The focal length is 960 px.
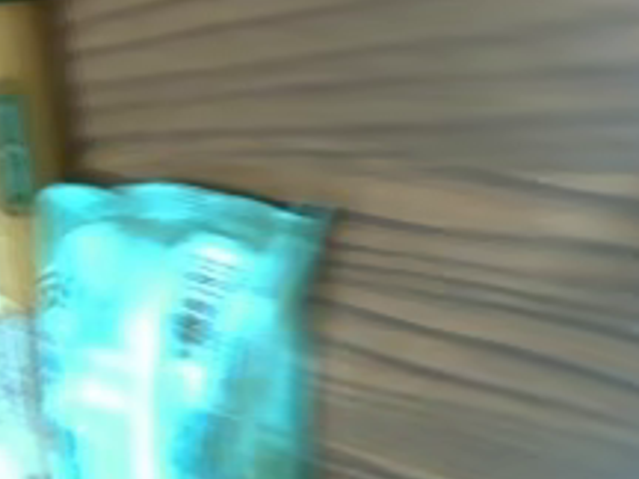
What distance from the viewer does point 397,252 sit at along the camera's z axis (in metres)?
0.206

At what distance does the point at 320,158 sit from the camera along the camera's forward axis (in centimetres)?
21.1

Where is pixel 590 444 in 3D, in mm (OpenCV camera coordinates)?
(53, 41, 193)

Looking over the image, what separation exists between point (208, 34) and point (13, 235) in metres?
0.074

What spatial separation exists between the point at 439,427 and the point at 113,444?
0.076m

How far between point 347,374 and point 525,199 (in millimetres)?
62

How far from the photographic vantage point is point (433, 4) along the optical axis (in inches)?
7.38

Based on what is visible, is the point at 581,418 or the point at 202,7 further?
the point at 202,7

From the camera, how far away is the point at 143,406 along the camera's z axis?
0.217 meters

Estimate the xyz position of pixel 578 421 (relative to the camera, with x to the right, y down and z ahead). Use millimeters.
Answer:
(51, 36, 193)

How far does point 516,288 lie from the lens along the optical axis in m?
0.193

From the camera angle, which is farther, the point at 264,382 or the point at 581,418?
the point at 264,382

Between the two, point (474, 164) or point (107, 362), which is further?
point (107, 362)

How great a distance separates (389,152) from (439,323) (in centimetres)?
3.8

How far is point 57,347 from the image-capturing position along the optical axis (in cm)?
23.2

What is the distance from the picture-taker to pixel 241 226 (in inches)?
8.42

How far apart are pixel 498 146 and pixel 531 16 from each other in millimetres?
25

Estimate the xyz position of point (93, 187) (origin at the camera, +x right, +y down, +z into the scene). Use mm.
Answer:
(-58, -13, 244)

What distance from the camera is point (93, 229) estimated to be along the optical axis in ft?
0.757

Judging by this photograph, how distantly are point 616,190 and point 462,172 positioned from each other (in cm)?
3.0

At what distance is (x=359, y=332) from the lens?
0.713 ft
